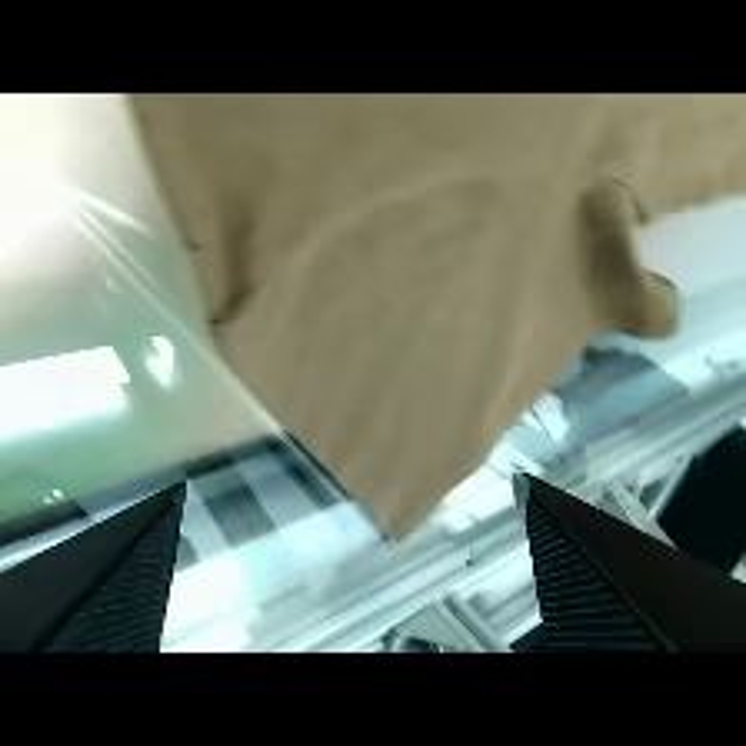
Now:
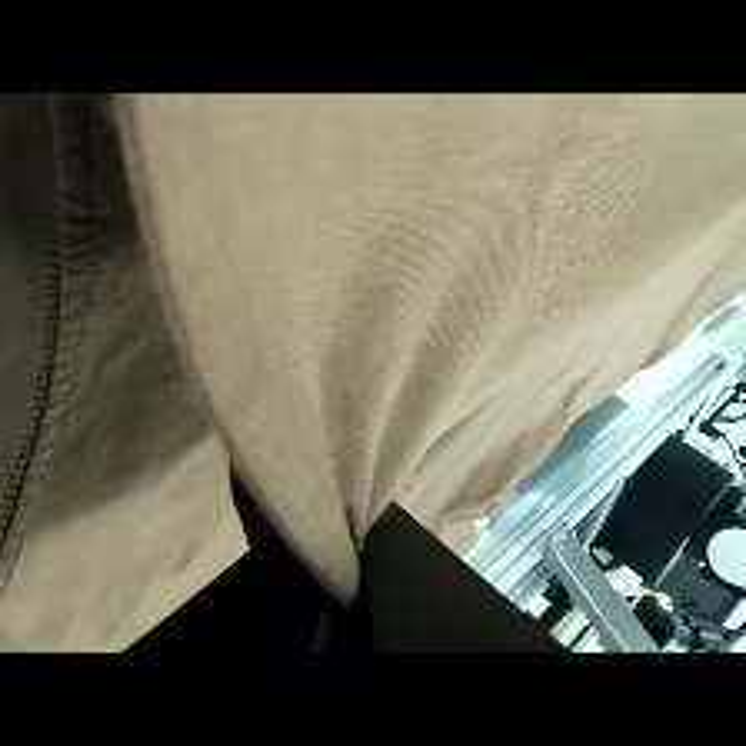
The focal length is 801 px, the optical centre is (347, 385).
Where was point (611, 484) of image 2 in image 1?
[675, 455]
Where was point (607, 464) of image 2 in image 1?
[673, 431]
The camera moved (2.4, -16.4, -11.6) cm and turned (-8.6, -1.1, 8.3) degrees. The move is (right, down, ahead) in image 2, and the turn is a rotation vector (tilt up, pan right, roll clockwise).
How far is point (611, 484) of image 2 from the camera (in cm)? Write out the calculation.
In image 1: (675, 455)
Lens distortion: small
Without the rotation = (675, 455) rotated by (8.6, 1.1, -8.3) degrees = (692, 285)
Parallax in y = 285 - 484 = -199 px
Pixels from centre = 285 - 385 = -100 px
Depth = (focal length * move down - pixels from centre * move ahead) / parallax = (801 * (-16.4) - (-100) * (-11.6)) / (-199) = (-13136.4 - 1160) / (-199) = -14296.4 / (-199) = 71.8 cm
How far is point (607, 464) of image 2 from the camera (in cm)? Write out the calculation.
In image 1: (673, 431)
Lens distortion: small
Without the rotation = (673, 431) rotated by (8.6, 1.1, -8.3) degrees = (688, 261)
Parallax in y = 261 - 464 = -203 px
Pixels from centre = 261 - 385 = -124 px
Depth = (focal length * move down - pixels from centre * move ahead) / parallax = (801 * (-16.4) - (-124) * (-11.6)) / (-203) = (-13136.4 - 1438.4) / (-203) = -14574.8 / (-203) = 71.8 cm
